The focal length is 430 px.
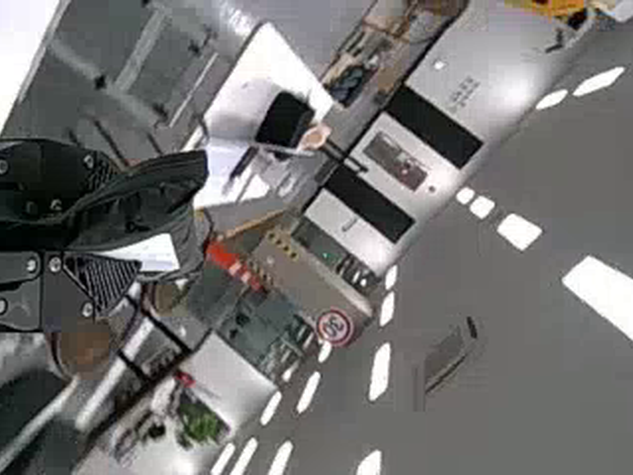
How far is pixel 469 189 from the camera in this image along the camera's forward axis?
364.45 inches

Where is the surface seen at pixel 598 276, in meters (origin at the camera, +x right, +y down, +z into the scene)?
(1.928, 0.266, 3.126)

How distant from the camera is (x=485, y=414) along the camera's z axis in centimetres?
314.0

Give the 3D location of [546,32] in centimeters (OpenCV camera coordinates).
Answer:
(459.4, -412.2, 899.0)

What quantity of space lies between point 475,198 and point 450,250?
1.51 metres

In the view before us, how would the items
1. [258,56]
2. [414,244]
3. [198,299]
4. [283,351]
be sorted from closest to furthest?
[258,56]
[198,299]
[414,244]
[283,351]

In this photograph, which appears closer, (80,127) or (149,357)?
(80,127)

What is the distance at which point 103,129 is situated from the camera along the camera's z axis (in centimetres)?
179.4

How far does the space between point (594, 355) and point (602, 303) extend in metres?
0.39

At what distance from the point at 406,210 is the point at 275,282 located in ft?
11.85

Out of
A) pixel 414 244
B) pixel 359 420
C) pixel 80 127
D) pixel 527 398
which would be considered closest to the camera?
pixel 80 127

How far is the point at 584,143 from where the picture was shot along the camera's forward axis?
215.64 inches

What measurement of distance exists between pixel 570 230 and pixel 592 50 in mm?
6278

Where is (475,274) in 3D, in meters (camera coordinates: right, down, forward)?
(1.904, 0.442, 5.371)

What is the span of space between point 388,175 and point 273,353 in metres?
5.44

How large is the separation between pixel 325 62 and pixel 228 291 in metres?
6.09

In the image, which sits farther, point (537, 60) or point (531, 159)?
point (537, 60)

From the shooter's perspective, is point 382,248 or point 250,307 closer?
point 382,248

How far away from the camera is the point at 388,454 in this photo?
12.843 ft

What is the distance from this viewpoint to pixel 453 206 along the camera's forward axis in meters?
9.36

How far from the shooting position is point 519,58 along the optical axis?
9157 millimetres

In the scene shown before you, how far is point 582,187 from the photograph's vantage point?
181.37 inches

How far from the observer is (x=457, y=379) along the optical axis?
12.655 feet
